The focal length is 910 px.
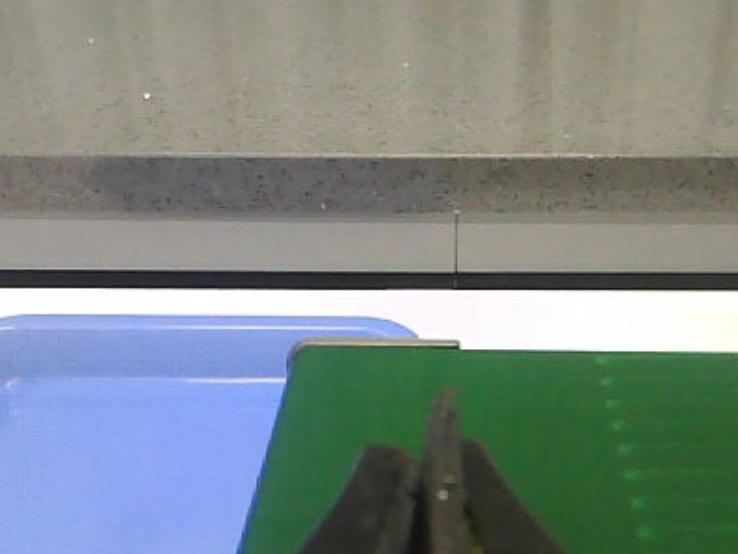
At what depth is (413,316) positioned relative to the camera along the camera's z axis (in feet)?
1.84

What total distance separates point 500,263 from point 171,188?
0.21m

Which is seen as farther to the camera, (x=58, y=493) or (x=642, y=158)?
(x=642, y=158)

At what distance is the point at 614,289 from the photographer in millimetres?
583

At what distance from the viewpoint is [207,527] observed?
16.35 inches

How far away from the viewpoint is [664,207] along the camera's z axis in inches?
21.38

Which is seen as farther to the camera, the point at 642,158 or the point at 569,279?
the point at 569,279

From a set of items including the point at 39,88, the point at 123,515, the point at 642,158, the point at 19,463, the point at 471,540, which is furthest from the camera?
the point at 39,88

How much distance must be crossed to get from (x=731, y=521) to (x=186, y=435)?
0.27 m

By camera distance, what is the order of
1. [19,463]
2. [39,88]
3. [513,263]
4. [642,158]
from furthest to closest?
[39,88] → [513,263] → [642,158] → [19,463]

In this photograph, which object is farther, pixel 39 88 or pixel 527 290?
pixel 39 88

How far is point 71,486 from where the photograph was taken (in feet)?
1.45

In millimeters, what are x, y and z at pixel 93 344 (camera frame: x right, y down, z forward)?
(-149, 37, 509)

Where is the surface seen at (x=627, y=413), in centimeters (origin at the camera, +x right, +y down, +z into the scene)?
(10.6, 5.6, 37.2)

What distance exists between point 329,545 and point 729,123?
0.55 meters

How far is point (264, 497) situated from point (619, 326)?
287 mm

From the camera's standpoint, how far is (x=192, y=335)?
0.50m

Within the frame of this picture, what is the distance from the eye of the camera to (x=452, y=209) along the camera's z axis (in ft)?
1.83

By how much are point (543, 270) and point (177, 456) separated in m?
0.25

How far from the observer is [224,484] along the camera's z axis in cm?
43.8

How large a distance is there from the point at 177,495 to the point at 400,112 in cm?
29.4

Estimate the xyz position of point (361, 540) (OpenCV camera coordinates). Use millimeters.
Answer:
(-1, 25, 87)

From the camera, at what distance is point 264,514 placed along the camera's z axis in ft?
1.09
